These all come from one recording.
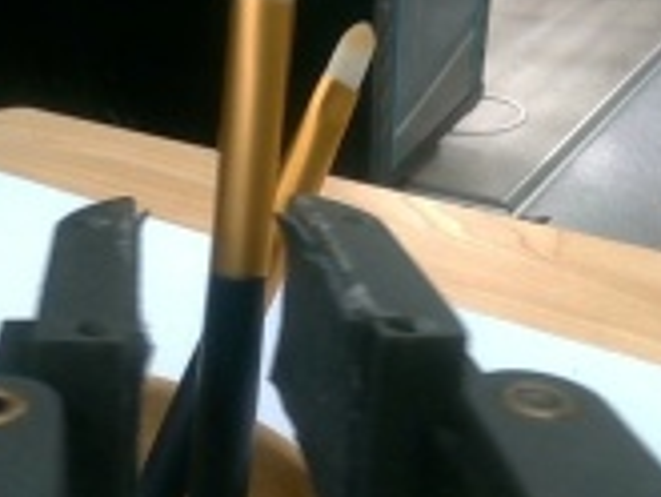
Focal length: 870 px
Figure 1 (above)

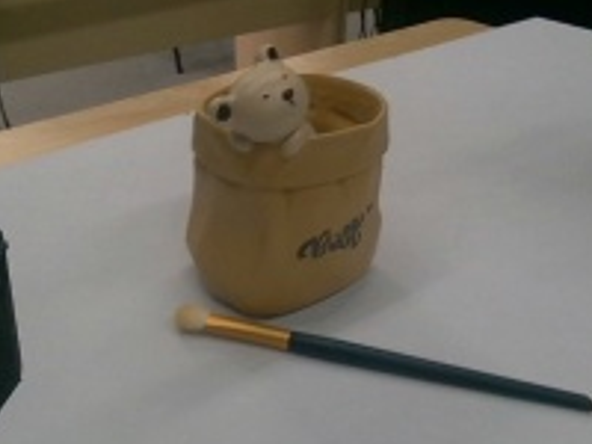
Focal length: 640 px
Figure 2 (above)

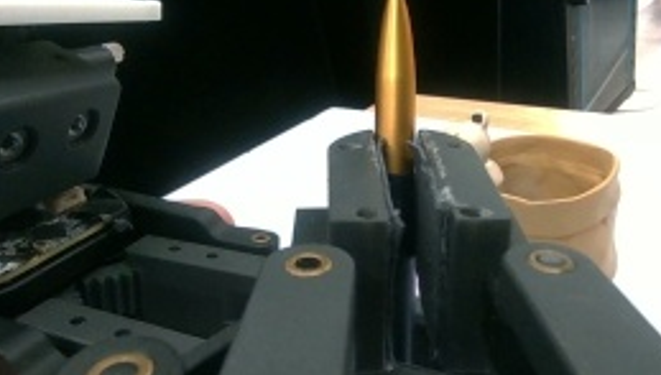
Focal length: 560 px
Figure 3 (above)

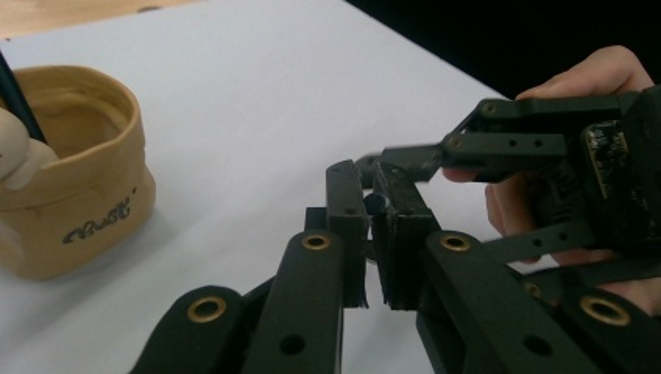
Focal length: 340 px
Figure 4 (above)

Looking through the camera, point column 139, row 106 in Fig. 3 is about 113.9 centimetres away.
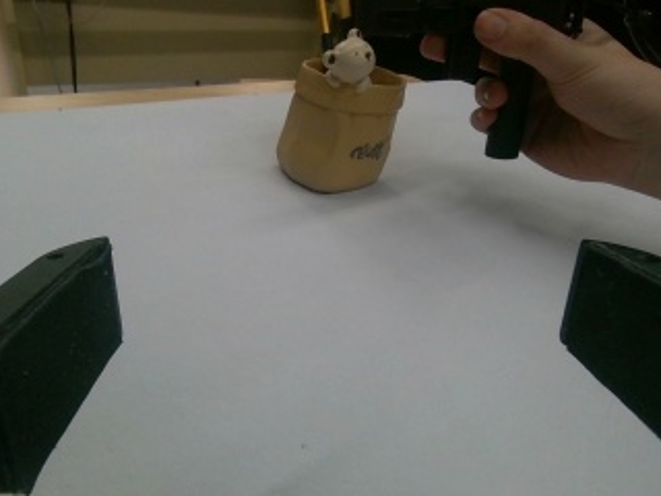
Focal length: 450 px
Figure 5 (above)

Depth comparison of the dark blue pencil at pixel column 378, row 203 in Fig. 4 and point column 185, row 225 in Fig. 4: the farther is point column 185, row 225 in Fig. 4.
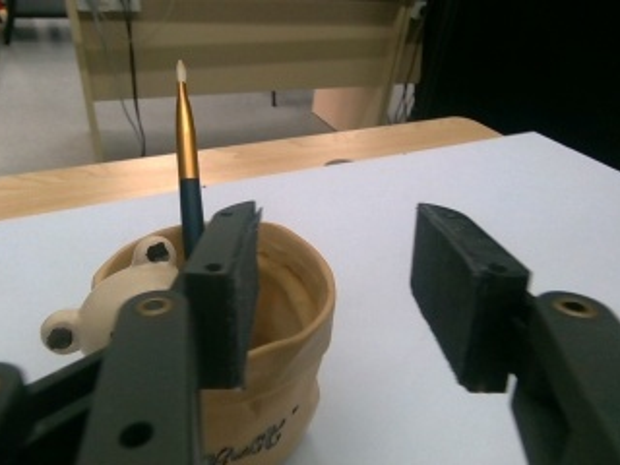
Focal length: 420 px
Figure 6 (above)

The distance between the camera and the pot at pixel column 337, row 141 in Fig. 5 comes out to 30.0 centimetres.
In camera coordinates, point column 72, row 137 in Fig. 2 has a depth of 45.6 centimetres.
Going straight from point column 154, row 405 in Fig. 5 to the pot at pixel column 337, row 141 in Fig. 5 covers 20.3 centimetres.
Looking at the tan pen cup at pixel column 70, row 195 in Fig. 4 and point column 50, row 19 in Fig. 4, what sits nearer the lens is the tan pen cup at pixel column 70, row 195 in Fig. 4.
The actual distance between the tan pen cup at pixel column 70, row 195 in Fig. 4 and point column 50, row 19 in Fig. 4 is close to 29.9 centimetres.
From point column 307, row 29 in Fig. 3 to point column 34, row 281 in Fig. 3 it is 137.0 centimetres.
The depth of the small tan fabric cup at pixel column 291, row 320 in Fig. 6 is 16.5 centimetres.
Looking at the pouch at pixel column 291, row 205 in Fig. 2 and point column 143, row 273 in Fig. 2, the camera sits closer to the pouch at pixel column 291, row 205 in Fig. 2.
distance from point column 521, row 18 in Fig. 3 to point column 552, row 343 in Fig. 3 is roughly 153.3 centimetres
